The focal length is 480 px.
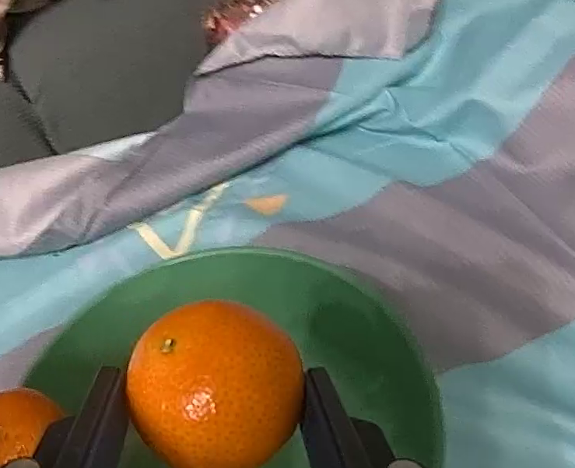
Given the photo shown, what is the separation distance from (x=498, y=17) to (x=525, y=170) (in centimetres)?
15.8

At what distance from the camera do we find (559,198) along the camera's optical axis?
334mm

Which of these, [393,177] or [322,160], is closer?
[393,177]

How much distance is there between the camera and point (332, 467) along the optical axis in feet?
0.27

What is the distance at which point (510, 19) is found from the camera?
38.6cm

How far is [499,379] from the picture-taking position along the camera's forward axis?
9.66 inches

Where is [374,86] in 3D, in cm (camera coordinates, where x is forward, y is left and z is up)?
(42.9, -8.4, 13.7)

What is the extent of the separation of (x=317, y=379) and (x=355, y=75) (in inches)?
14.97

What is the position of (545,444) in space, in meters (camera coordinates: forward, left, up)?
(0.211, -0.142, -0.108)

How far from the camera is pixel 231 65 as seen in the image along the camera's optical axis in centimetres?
44.9

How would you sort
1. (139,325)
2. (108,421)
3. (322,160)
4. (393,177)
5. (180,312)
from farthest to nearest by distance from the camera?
(322,160) → (393,177) → (139,325) → (180,312) → (108,421)

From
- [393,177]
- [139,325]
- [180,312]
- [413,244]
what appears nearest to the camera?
[180,312]

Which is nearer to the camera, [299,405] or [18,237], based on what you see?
[299,405]

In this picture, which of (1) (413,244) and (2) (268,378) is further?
(1) (413,244)

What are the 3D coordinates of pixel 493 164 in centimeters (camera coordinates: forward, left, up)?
(37.8, -17.7, 6.0)

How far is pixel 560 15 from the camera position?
35.5 centimetres

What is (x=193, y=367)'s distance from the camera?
98mm

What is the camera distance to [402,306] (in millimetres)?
294

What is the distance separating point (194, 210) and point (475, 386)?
25.8 centimetres

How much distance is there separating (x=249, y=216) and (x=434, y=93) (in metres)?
0.21

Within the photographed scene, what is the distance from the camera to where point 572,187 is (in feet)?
1.10

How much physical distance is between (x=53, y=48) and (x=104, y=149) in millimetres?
151

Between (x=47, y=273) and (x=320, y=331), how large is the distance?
265 mm
